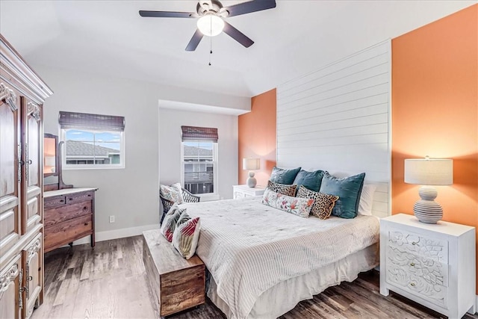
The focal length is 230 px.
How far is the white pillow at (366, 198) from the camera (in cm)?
277.7
